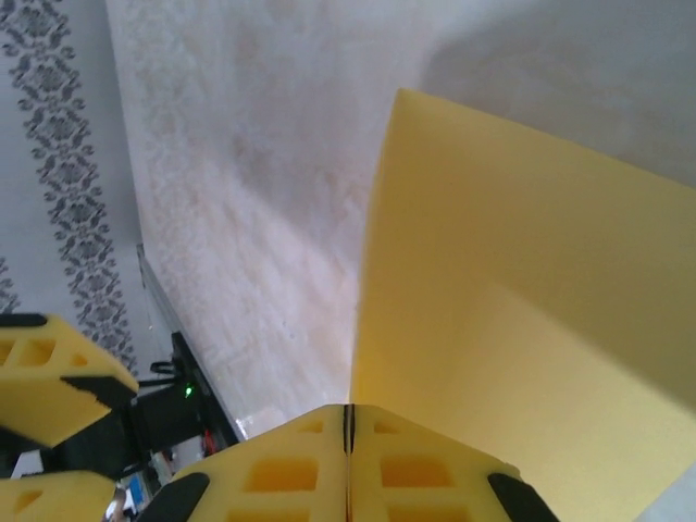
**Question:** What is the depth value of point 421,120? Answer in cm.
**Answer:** 12.3 centimetres

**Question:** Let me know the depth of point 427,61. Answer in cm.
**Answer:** 11.8 centimetres

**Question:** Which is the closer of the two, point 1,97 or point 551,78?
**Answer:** point 551,78

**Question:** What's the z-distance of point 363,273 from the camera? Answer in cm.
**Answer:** 16.5 centimetres

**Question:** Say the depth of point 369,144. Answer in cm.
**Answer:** 14.7 centimetres

